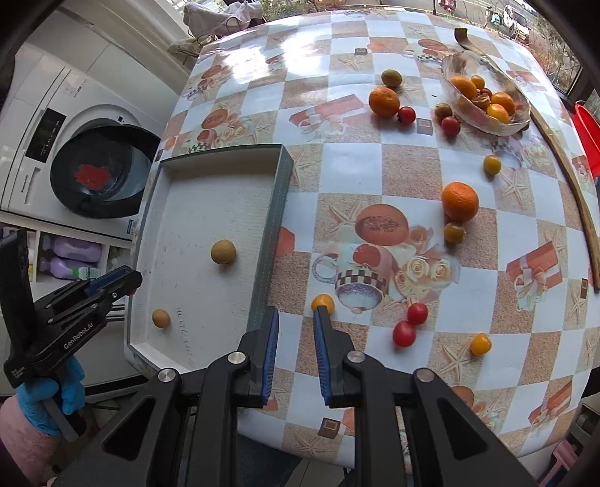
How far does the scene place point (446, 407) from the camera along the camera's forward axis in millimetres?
47

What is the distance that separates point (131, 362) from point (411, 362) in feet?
1.431

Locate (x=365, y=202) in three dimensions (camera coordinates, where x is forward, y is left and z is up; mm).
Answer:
(217, -71, 53)

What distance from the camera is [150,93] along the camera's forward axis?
31.64 inches

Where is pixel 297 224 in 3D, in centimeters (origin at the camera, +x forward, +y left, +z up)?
(23.8, -0.3, 3.2)

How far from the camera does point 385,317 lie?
19.8 centimetres

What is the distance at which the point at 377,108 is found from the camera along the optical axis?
204 mm

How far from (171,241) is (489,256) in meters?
0.389

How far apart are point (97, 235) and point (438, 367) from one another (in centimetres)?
112.8

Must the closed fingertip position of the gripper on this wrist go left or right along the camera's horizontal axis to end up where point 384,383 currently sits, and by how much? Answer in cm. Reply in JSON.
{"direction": "right", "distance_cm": 2.7}

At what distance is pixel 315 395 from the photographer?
0.207m

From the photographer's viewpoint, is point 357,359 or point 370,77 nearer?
point 357,359

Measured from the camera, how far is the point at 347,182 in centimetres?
22.6

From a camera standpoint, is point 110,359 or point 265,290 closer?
point 265,290

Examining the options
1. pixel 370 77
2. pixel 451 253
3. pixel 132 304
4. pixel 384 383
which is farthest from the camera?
pixel 132 304

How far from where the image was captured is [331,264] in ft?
0.726

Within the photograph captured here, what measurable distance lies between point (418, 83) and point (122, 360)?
1.028 metres

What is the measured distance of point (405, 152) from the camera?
20.8cm

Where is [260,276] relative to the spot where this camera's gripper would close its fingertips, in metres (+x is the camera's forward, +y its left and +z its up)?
(0.083, 0.033, 0.017)

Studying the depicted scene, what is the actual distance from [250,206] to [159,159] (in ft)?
0.808

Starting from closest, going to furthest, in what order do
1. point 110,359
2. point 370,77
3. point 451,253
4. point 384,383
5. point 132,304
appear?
point 384,383 < point 451,253 < point 370,77 < point 132,304 < point 110,359

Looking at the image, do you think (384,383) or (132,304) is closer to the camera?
(384,383)

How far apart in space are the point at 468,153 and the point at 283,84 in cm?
26.8

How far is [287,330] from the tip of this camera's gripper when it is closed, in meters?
0.107

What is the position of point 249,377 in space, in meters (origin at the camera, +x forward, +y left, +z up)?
(0.071, 0.015, -0.042)

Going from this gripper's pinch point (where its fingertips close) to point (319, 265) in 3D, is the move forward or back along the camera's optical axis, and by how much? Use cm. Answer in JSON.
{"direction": "forward", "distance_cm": 9.6}

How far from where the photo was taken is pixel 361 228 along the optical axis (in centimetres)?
21.6
